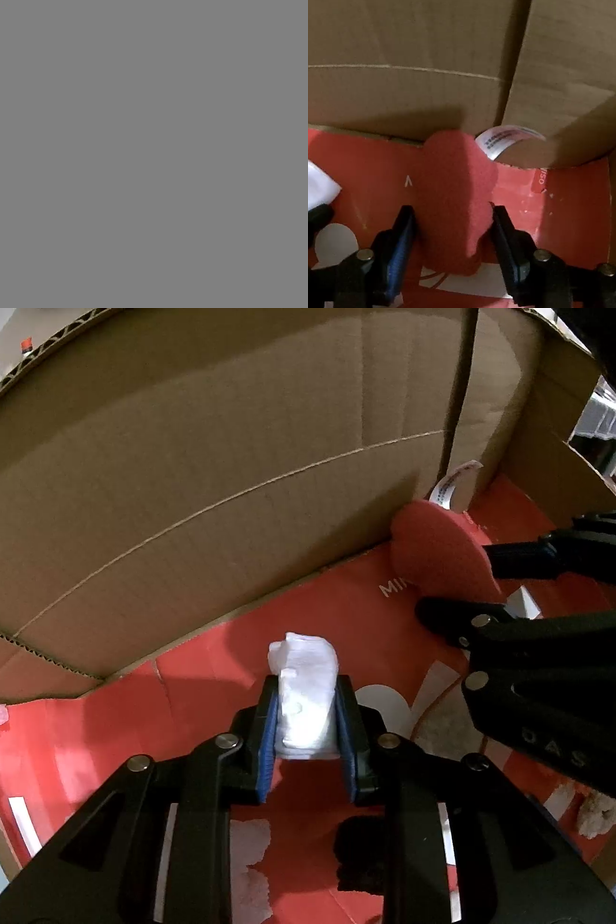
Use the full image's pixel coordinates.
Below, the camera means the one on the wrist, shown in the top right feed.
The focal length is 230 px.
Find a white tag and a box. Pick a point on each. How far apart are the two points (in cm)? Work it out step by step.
White tag: pixel (508, 139), depth ≈ 10.7 cm
Box: pixel (392, 18), depth ≈ 5.9 cm
Gap across the image ≈ 5.7 cm
Depth gap = 10.7 − 5.9 = 4.8 cm
Total distance = √(gap across the image² + depth gap²) = √(5.7² + 4.8²) = 7.5 cm
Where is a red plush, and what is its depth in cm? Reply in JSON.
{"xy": [455, 194], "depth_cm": 9.8}
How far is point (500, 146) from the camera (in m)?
0.110
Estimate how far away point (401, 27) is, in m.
0.062
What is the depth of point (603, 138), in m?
0.091
